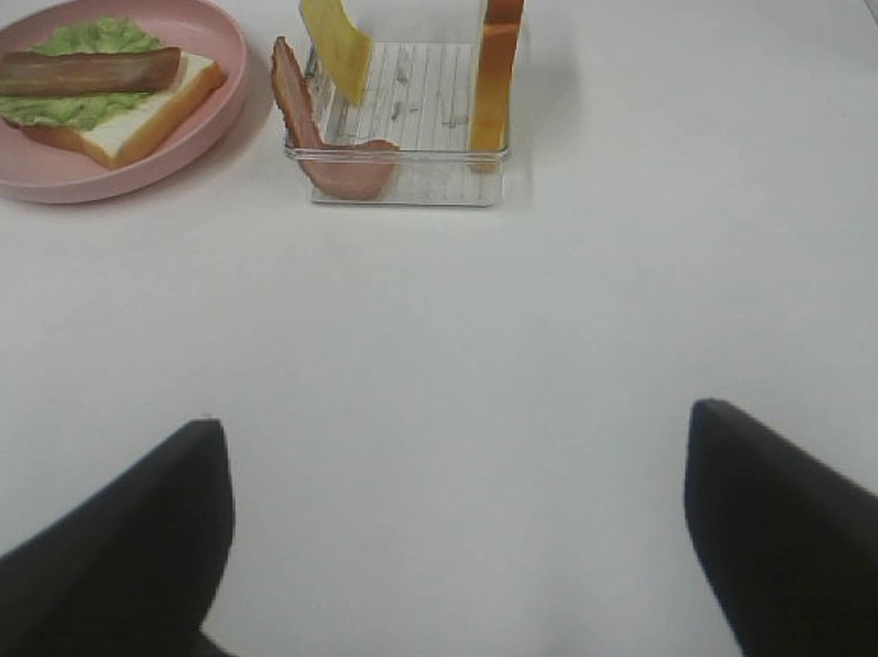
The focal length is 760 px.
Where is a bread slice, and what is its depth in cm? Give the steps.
Location: (123, 140)
Opposite edges: (68, 149), (223, 77)
Span in the image = √((223 − 68)² + (149 − 77)²) = 171 px
True span ≈ 11.2 cm
Depth = focal length × true span ÷ span in the image = 760 × 11.2 ÷ 171 = 49.8 cm
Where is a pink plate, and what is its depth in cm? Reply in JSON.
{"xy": [26, 170], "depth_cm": 48.9}
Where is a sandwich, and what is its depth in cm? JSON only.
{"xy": [101, 91], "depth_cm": 49.9}
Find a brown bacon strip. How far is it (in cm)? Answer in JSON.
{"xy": [23, 73], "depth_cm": 50.2}
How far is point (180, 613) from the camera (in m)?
0.099
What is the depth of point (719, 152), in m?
0.494
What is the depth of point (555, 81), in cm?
54.5
